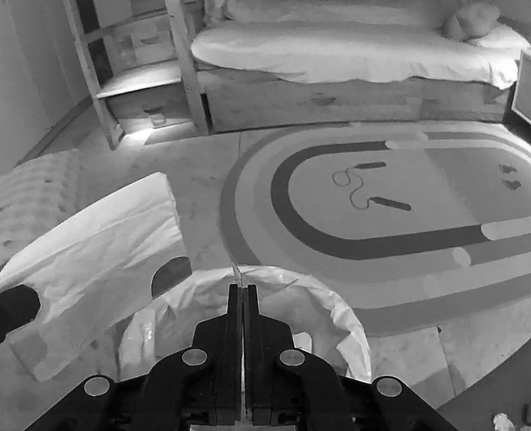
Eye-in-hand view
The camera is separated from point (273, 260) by 75.9 centimetres.
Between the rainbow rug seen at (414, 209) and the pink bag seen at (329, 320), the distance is 63.0 centimetres.
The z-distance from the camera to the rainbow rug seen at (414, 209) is 84.0 centimetres.
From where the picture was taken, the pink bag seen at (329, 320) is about 34.3 centimetres away.
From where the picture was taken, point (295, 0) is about 178.6 centimetres away.
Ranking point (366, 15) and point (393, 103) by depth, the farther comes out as point (366, 15).
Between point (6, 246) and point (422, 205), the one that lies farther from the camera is point (422, 205).
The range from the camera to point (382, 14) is 170.9 centimetres.
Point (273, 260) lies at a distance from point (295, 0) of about 191.4 centimetres.
